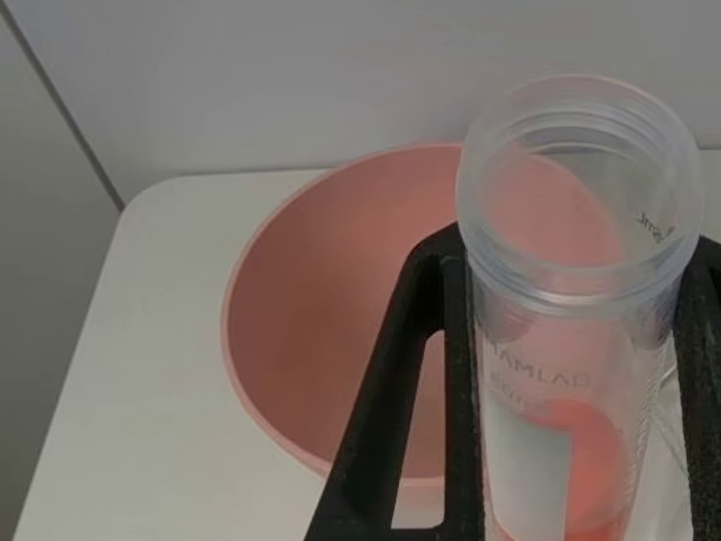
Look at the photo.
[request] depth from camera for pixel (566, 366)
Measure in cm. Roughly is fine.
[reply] 12
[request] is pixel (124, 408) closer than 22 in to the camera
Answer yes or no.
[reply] Yes.
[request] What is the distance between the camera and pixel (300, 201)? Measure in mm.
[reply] 360
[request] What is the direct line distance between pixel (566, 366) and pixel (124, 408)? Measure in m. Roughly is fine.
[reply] 0.32
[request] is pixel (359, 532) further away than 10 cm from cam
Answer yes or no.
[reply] No.
